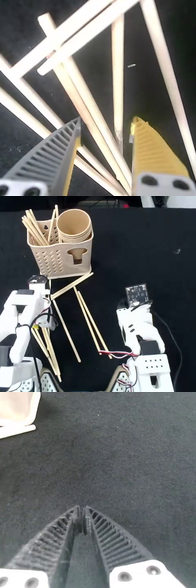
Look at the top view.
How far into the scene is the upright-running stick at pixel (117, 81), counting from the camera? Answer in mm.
110 millimeters
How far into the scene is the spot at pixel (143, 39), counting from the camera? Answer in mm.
96 millimeters
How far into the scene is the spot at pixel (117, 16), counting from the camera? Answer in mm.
89 millimeters
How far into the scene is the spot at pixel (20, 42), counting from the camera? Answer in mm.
96 millimeters
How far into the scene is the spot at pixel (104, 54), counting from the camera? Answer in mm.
101 millimeters
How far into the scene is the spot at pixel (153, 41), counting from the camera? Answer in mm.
97 millimeters
